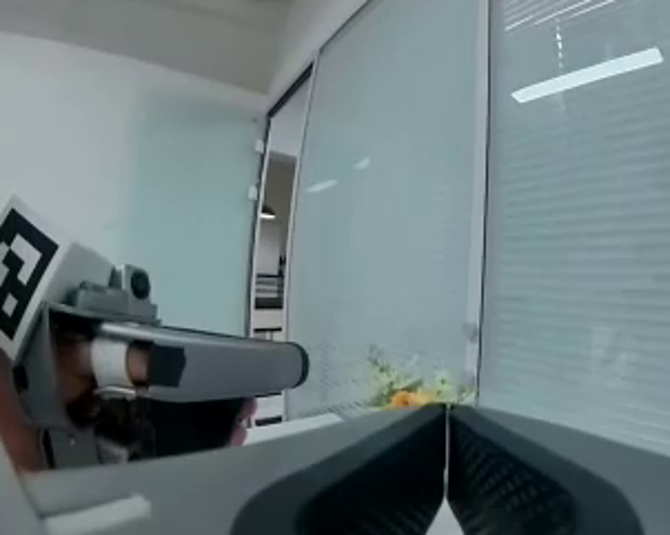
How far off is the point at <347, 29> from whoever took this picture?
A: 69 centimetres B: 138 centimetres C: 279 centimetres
B
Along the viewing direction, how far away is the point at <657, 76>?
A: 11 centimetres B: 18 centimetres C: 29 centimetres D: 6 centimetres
C
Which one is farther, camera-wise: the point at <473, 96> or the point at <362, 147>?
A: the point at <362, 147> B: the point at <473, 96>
A
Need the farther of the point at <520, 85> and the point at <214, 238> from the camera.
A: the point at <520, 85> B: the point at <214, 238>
B
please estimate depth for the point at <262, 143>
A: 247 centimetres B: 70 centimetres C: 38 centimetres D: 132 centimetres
A
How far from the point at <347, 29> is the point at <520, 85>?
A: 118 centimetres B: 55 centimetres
A
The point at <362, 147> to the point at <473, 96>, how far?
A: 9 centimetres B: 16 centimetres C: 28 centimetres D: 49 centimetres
D
